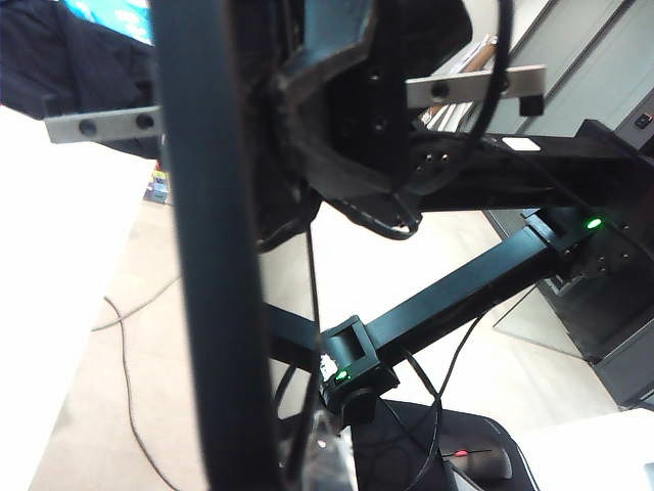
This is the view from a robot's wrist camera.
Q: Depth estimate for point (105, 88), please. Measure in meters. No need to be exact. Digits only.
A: 0.71
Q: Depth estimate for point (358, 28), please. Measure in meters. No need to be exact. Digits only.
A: 0.14
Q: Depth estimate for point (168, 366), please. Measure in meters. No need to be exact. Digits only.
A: 1.43
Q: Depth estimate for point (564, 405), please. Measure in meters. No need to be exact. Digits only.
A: 2.50
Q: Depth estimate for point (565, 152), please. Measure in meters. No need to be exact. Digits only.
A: 0.37
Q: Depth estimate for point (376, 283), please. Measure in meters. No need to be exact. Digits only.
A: 2.47
